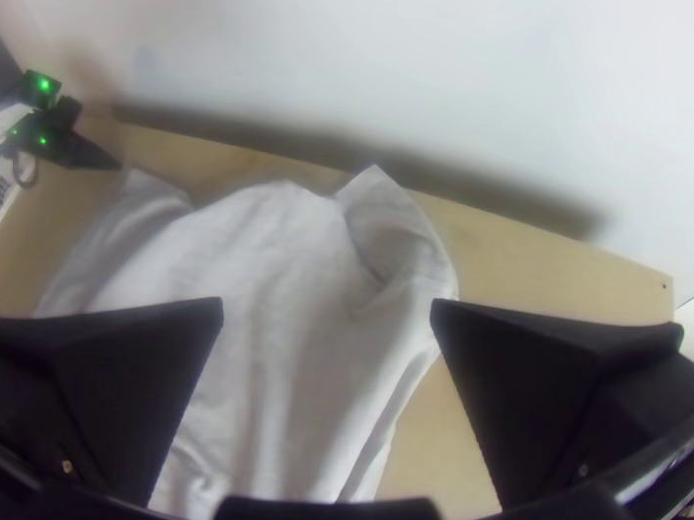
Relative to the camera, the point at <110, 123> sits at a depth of 53.5 cm.
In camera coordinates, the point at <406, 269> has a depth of 31.4 cm.
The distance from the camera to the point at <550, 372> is 5.5 cm.
